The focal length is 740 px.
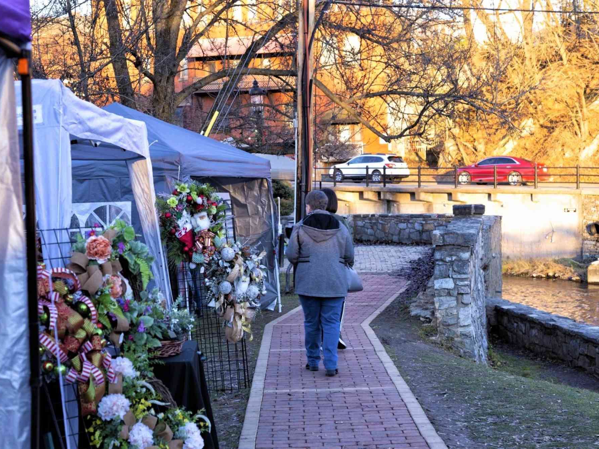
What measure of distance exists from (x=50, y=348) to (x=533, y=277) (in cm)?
2624

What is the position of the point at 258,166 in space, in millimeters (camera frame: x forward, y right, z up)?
(11181, -626, 872)

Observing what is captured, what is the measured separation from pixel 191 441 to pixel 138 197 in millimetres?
3663

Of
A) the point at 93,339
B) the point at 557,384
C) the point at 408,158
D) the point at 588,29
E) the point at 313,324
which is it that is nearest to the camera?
the point at 93,339

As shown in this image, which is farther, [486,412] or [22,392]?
[486,412]

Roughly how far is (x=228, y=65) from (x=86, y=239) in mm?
14958

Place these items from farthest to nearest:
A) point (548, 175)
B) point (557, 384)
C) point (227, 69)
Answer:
point (548, 175)
point (227, 69)
point (557, 384)

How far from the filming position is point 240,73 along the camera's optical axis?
620 inches

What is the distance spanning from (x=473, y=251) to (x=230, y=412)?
553cm

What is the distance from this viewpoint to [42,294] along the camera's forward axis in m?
3.21

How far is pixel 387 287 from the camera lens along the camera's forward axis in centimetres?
1461

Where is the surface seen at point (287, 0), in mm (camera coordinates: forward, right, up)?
(17110, -280, 5189)

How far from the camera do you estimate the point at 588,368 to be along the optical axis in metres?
10.2

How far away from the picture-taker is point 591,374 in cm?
1015

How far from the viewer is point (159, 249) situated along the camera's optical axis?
677 cm

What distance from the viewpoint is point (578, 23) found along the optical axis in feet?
120

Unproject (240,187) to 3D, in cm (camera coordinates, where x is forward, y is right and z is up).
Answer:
(1203, -96, 60)

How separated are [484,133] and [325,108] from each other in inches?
674

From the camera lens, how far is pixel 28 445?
9.27ft

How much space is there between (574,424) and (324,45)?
12.4 meters

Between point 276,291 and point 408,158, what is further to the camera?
point 408,158

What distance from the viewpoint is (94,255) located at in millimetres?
3651

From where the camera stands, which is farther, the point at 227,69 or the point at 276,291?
the point at 227,69
